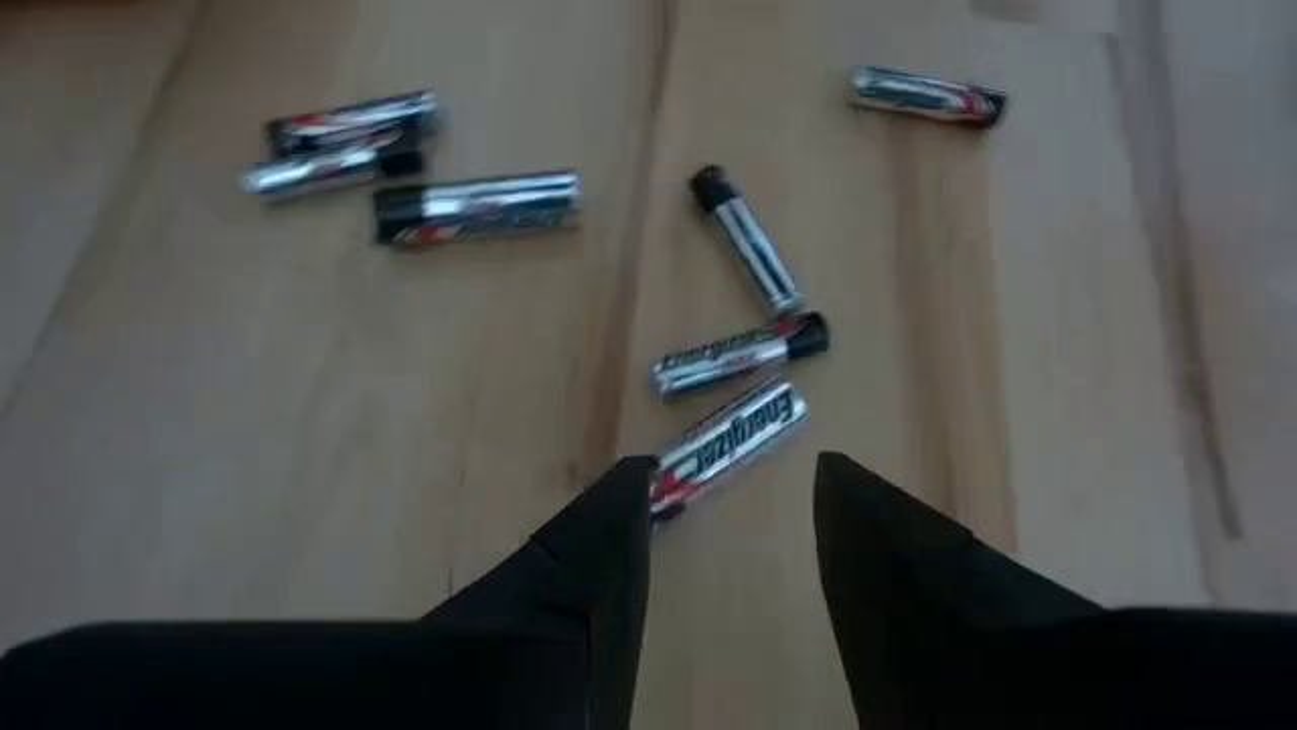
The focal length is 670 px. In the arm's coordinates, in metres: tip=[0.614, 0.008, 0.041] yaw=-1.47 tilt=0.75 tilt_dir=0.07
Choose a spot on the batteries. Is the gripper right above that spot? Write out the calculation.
Batteries: pixel (724, 441)
Going straight down, the gripper lands at: (696, 521)
Error right in the image ≈ 0.006 m
Error up in the image ≈ 0.016 m
Image right, in the arm's axes = (cos(yaw), sin(yaw)) = (cos(-1.47), sin(-1.47)) = (0.101, -0.995)
Image up, in the arm's axes = (-sin(yaw), cos(yaw)) = (0.995, 0.101)
Move = error right · image right + error up · image up = 0.006 · (0.101, -0.995) + 0.016 · (0.995, 0.101) = (0.017, -0.004) m
Goal = tip + move = (0.614, 0.008) + (0.017, -0.004) = (0.631, 0.004) m
Length of the move = √(0.017² + (-0.004)²) = 0.017 m
Lined up (within 0.02 m)? 0.017 < 0.02, so yes
